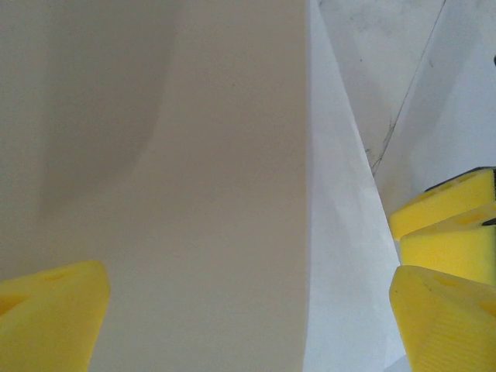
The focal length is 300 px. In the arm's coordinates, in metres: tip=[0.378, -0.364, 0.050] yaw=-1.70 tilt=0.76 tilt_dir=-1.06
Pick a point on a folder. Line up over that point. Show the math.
Folder: pixel (194, 194)
Spot straight below the gripper: (198, 251)
Error right in the image ≈ -0.002 m
Error up in the image ≈ 0.023 m
Image right, in the arm's axes = (cos(yaw), sin(yaw)) = (cos(-1.70), sin(-1.70)) = (-0.129, -0.992)
Image up, in the arm's axes = (-sin(yaw), cos(yaw)) = (0.992, -0.129)
Move = error right * image right + error up * image up = -0.002 * (-0.129, -0.992) + 0.023 * (0.992, -0.129) = (0.023, -0.001) m
New position = tip + move = (0.378, -0.364) + (0.023, -0.001) = (0.401, -0.365) m
Distance to move = sqrt(0.023^2 + (-0.001)^2) = 0.023 m
Lined up before the move (within 0.02 m)? 0.023 >= 0.02, so no
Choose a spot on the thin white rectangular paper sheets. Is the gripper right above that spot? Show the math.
Thin white rectangular paper sheets: pixel (341, 256)
Spot straight below the gripper: (198, 251)
Error right in the image ≈ 0.093 m
Error up in the image ≈ -0.020 m
Image right, in the arm's axes = (cos(yaw), sin(yaw)) = (cos(-1.70), sin(-1.70)) = (-0.129, -0.992)
Image up, in the arm's axes = (-sin(yaw), cos(yaw)) = (0.992, -0.129)
Move = error right * image right + error up * image up = 0.093 * (-0.129, -0.992) + (-0.020) * (0.992, -0.129) = (-0.032, -0.090) m
New position = tip + move = (0.378, -0.364) + (-0.032, -0.090) = (0.346, -0.454) m
Distance to move = sqrt((-0.032)^2 + (-0.090)^2) = 0.096 m
Lined up (within 0.02 m)? 0.096 >= 0.02, so no
